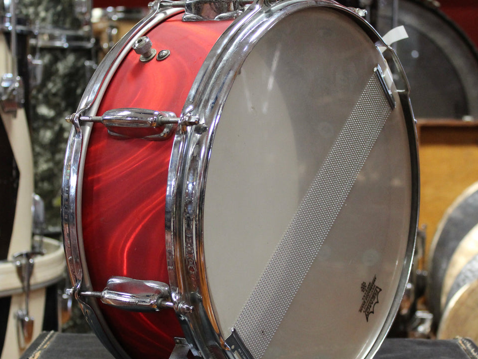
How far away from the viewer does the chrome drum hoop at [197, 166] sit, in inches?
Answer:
about 35.8in
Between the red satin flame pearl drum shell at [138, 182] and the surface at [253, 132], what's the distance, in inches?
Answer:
about 4.5in
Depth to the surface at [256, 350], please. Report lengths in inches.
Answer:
about 38.8in
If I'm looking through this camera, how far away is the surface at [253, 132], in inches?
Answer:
about 38.2in
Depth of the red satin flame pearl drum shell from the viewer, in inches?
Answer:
about 37.6in
